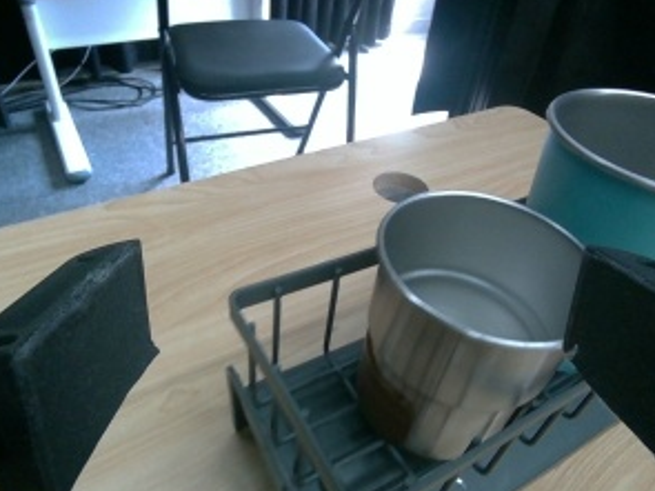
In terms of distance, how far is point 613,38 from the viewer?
1.322 meters

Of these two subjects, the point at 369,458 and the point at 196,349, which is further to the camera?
the point at 196,349

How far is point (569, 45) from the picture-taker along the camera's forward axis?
4.630 feet

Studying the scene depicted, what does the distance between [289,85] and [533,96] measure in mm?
889

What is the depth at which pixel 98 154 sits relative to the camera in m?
1.506

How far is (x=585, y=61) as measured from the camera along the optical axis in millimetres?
1400

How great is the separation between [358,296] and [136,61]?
1.944 metres

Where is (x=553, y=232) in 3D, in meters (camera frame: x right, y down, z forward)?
(0.085, -0.005, 0.184)

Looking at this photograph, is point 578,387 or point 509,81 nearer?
point 578,387

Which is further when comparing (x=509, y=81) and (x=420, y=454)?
(x=509, y=81)

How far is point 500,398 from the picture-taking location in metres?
0.159

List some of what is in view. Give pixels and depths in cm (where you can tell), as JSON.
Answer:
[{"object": "teal enamelled metal cup", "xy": [649, 174]}, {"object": "rack", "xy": [307, 427], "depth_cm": 14.2}, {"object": "plain brushed-steel tumbler", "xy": [458, 318]}, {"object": "small round lid-like disc", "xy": [400, 185], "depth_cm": 43.4}]

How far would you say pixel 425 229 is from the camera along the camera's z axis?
0.200 metres

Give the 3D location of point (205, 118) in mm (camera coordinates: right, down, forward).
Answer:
(-438, -451, 1712)

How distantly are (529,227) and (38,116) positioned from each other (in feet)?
6.142

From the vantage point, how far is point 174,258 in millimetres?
335

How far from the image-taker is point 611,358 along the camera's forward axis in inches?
3.34

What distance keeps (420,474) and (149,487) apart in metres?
0.125
